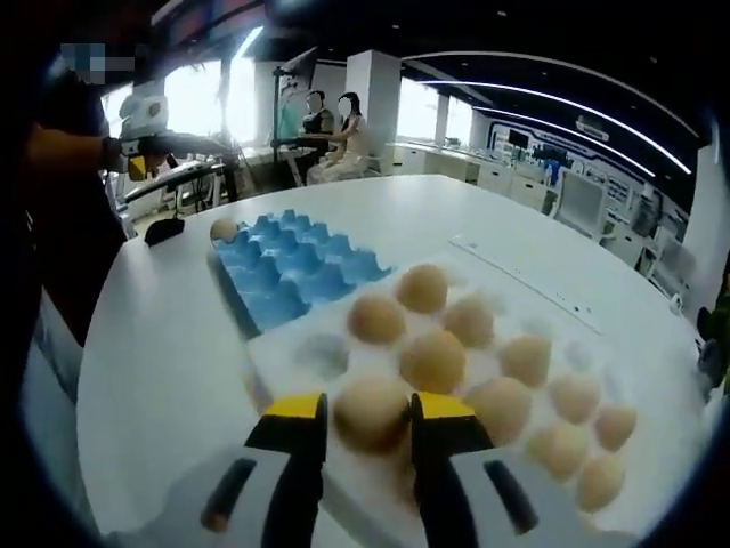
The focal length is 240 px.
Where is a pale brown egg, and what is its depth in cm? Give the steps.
Pixel: (376, 320)
Endpoints: (348, 320), (404, 320)
Size in the image = 404 − 348 = 56 px
Actual size ≈ 3.9 cm
Depth = focal length × actual size ÷ size in the image = 240 × 3.9 ÷ 56 = 16.7 cm
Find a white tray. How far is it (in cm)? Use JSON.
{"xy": [298, 359], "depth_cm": 14.2}
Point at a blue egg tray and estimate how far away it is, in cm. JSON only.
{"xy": [298, 262], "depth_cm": 24.5}
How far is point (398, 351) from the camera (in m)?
0.149
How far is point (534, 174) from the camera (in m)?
1.818
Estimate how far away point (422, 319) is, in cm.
17.5
